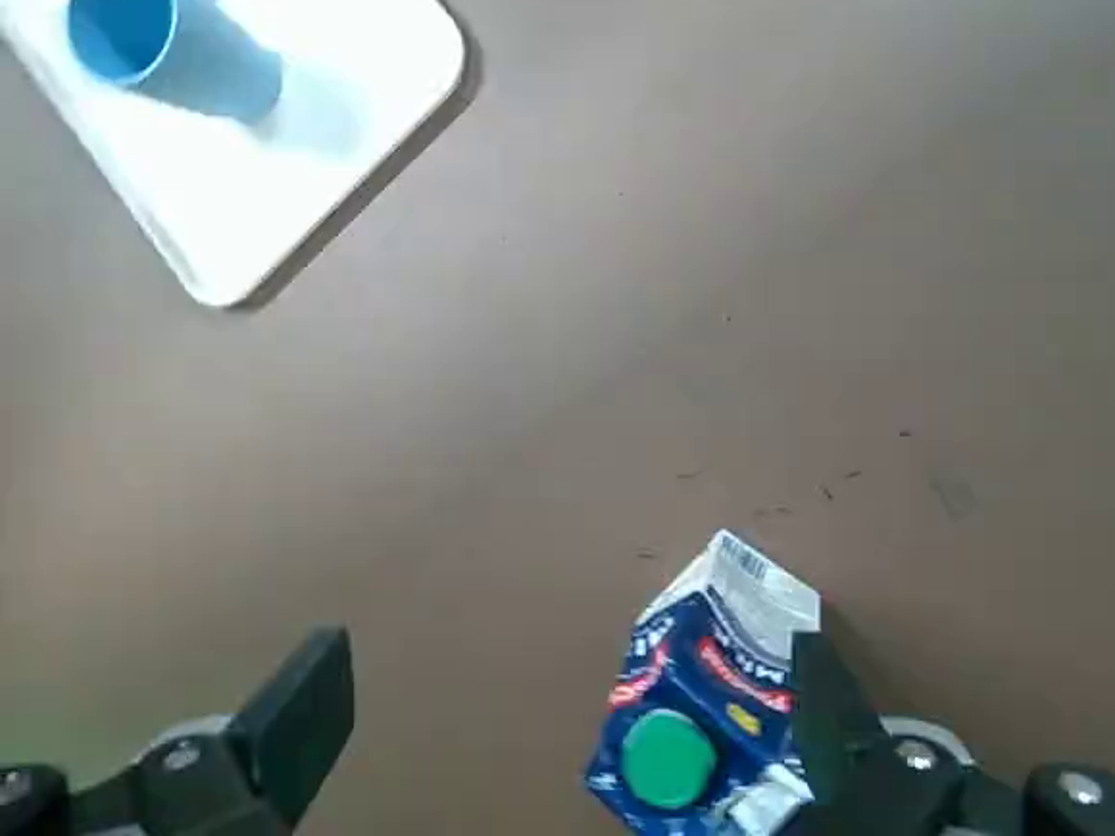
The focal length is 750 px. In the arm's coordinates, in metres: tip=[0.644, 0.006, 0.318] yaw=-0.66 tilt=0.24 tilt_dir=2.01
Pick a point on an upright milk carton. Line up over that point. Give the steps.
Upright milk carton: pixel (704, 704)
Spot straight below the gripper: (711, 461)
Gap right in the image ≈ 0.014 m
Gap up in the image ≈ -0.066 m
Image right, in the arm's axes = (cos(yaw), sin(yaw)) = (cos(-0.66), sin(-0.66)) = (0.790, -0.613)
Image up, in the arm's axes = (-sin(yaw), cos(yaw)) = (0.613, 0.790)
Move = gap right × image right + gap up × image up = 0.014 × (0.790, -0.613) + (-0.066) × (0.613, 0.790) = (-0.029, -0.061) m
Goal = tip + move = (0.644, 0.006) + (-0.029, -0.061) = (0.615, -0.055) m
Length of the move = √((-0.029)² + (-0.061)²) = 0.068 m
Lined up already (within 0.02 m)? 0.068 ≥ 0.02, so no
